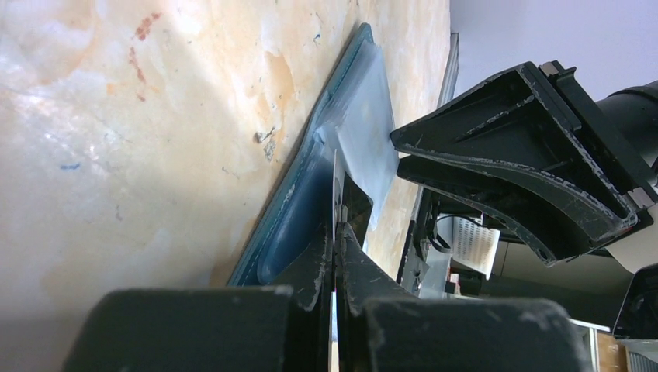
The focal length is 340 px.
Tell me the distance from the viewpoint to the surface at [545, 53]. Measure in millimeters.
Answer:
~581 millimeters
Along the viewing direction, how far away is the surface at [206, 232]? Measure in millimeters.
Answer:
~98 millimeters
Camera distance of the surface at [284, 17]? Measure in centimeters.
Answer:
~12.2 centimeters
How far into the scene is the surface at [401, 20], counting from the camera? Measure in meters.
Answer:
~0.261 meters
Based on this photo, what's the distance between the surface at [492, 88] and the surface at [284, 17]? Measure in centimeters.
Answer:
~13.2 centimeters
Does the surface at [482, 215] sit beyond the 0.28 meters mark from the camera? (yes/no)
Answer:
yes
